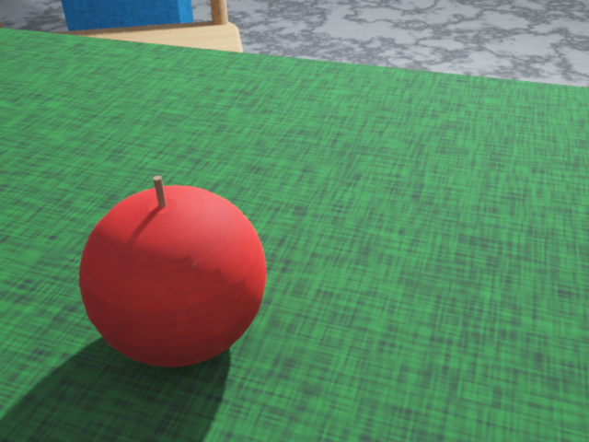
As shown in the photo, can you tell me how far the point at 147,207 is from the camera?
18.6 cm

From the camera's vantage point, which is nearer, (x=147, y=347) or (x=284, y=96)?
(x=147, y=347)

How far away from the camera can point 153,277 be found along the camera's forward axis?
173mm

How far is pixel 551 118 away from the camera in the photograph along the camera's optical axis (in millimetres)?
351

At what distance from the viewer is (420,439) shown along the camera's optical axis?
0.182 metres

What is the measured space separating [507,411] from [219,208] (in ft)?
0.367

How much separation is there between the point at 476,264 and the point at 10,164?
0.246m

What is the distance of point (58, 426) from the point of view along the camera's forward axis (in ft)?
0.620

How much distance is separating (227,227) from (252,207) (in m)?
0.098

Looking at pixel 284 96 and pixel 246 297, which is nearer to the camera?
pixel 246 297

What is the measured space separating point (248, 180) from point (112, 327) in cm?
13.9

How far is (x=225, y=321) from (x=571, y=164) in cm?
21.5

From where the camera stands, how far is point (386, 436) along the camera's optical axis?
0.183 m

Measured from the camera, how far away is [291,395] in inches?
7.74

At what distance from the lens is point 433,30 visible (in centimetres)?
235.7

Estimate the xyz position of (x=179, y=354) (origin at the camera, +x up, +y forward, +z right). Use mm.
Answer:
(-41, 184, -35)

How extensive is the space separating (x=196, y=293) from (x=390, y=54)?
2.115 metres

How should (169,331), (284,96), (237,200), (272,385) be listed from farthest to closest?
(284,96)
(237,200)
(272,385)
(169,331)

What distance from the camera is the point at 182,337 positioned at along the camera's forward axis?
17.9 cm

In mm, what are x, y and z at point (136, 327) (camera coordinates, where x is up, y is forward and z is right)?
(-31, 176, -47)

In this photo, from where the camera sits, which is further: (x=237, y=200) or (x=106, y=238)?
(x=237, y=200)

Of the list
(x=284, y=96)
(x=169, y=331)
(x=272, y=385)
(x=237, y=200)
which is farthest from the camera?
(x=284, y=96)

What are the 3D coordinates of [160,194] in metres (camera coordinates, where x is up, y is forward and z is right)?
(0.008, 0.183, -0.041)
